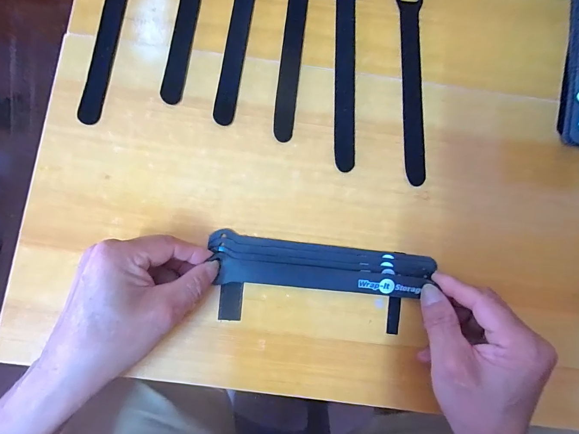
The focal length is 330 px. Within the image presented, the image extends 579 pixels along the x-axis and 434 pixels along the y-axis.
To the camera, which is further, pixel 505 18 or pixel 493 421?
pixel 505 18

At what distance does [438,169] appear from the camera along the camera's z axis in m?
0.311

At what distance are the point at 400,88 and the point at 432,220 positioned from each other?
129 millimetres

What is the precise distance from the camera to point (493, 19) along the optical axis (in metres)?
0.338

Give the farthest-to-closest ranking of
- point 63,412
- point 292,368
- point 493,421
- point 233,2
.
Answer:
point 233,2, point 292,368, point 493,421, point 63,412

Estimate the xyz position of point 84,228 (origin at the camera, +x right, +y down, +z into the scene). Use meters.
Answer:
(-0.180, 0.010, 0.277)

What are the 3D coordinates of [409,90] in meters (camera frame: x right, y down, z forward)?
(0.114, -0.120, 0.321)

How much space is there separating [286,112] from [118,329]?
22.7 cm

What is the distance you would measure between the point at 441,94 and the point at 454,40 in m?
0.058

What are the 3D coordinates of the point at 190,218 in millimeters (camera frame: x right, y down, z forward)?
(-88, 2, 287)

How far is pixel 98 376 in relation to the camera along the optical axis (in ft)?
0.649

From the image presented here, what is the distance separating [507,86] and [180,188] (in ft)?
1.095

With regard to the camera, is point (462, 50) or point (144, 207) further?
point (462, 50)

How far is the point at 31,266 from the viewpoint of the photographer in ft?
0.883

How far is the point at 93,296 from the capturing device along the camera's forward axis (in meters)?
0.202

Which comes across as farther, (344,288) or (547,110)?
(547,110)

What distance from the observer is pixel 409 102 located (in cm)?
32.0

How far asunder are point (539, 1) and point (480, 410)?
0.382 meters

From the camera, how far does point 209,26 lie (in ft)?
1.020

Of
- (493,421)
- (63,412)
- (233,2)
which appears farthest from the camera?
(233,2)

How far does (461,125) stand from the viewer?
0.324m

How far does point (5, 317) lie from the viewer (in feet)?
0.857

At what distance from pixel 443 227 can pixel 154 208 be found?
0.858ft
